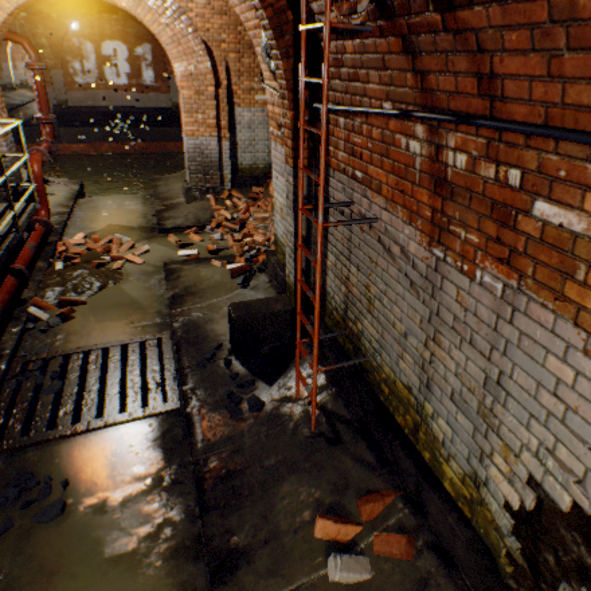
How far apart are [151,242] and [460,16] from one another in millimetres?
7486

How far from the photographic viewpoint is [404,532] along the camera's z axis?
2.92 meters

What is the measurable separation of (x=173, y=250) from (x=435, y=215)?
6.41 meters

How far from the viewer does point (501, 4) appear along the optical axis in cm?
149

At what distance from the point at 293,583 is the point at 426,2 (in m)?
3.46

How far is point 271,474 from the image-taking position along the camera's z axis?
3.66 metres

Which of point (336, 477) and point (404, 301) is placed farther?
point (336, 477)

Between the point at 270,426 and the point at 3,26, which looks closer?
the point at 270,426

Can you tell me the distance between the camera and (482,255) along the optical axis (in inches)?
82.4

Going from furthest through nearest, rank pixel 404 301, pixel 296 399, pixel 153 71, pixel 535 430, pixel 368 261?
pixel 153 71, pixel 296 399, pixel 368 261, pixel 404 301, pixel 535 430

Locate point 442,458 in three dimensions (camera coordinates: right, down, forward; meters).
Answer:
(0.97, 1.05, 2.84)

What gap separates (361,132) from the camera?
9.99 feet

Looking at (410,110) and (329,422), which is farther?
(329,422)

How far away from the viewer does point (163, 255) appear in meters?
7.85

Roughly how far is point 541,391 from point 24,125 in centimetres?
2358

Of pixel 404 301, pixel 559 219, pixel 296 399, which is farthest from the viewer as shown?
pixel 296 399

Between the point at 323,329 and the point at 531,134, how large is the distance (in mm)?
3144

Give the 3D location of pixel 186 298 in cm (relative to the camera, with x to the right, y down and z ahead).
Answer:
(-148, 1, 624)

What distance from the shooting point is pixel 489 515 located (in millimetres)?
2465

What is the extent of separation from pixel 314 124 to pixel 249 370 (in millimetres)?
2602

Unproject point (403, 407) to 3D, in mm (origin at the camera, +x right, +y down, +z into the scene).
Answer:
(823, 822, 3241)

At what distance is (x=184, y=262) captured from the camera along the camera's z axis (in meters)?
7.31

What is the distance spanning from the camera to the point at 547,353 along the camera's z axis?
1.83 metres
